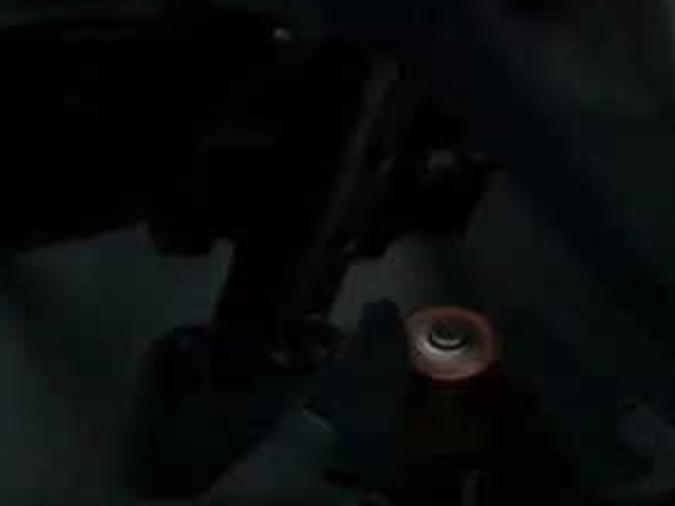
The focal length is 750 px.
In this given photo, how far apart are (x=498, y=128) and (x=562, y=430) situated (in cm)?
4.2

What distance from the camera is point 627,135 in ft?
0.312

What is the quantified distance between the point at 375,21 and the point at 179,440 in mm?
100

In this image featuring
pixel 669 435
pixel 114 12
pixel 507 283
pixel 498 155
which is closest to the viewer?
pixel 669 435

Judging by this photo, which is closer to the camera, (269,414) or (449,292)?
(269,414)

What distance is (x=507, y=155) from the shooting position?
9.5 cm

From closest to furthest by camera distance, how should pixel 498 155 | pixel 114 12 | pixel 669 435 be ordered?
pixel 669 435, pixel 498 155, pixel 114 12

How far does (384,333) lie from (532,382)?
0.020 metres

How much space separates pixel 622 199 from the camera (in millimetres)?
86

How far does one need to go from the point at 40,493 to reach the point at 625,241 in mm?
293

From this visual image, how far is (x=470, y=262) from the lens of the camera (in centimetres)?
31.7

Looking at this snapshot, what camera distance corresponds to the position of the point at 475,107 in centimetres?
9.9

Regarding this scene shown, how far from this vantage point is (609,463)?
0.062 m

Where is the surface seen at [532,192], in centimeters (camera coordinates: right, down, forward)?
(2.4, -0.8, 9.3)

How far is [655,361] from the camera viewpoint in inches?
9.92

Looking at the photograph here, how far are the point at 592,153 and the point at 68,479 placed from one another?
0.284 m

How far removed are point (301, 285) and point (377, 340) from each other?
7.4cm

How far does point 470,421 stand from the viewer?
3.97 inches

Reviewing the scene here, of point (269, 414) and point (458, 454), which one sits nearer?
point (458, 454)

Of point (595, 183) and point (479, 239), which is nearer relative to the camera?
point (595, 183)

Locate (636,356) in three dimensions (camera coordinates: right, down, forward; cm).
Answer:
(10.2, 3.5, 25.6)

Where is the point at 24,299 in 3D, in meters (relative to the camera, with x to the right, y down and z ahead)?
(-0.173, 0.025, 0.424)

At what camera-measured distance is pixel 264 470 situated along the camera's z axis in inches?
2.48
